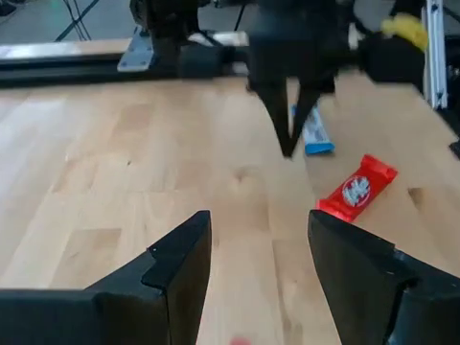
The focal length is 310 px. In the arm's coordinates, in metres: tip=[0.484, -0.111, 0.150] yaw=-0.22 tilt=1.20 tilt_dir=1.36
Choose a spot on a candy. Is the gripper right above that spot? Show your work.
Candy: at (353, 196)
Going straight down, the gripper lands: below the image
Error right in the image: about 0.104 m
Error up in the image: about 0.140 m
Image right, in the arm's axes = (cos(yaw), sin(yaw)) = (cos(-0.22), sin(-0.22)) = (0.976, -0.218)
Image up, in the arm's axes = (-sin(yaw), cos(yaw)) = (0.218, 0.976)
Move = error right * image right + error up * image up = 0.104 * (0.976, -0.218) + 0.140 * (0.218, 0.976) = (0.132, 0.114) m
Target = tip + move = (0.484, -0.111) + (0.132, 0.114) = (0.616, 0.003) m
Distance to move = sqrt(0.132^2 + 0.114^2) = 0.174 m
Lined up (within 0.02 m)? 0.174 >= 0.02, so no
